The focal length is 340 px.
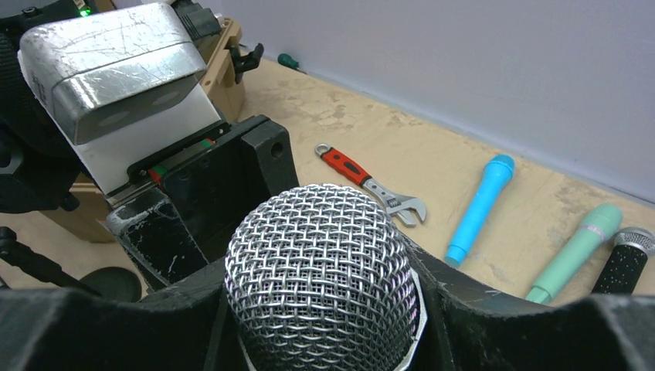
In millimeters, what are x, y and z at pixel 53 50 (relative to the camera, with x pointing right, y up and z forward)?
(-81, 40, 96)

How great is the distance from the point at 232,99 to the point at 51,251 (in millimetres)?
412

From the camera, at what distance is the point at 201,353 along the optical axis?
64mm

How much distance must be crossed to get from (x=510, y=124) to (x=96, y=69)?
69.2 centimetres

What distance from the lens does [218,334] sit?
0.07 metres

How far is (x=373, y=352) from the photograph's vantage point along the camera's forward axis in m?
0.07

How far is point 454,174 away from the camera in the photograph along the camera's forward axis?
62.4cm

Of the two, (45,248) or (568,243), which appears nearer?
(568,243)

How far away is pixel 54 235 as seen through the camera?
1.877ft

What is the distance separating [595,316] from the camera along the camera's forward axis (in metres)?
0.03

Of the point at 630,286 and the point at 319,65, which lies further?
the point at 319,65

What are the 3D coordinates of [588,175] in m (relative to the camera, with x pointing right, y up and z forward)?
(0.472, 0.027, 0.613)

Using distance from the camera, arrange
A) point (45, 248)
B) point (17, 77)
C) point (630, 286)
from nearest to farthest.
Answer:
point (17, 77) < point (630, 286) < point (45, 248)

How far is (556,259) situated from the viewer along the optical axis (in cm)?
48.8

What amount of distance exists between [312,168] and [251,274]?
57.5 cm

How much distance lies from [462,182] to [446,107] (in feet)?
0.61

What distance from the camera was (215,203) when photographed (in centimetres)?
16.4
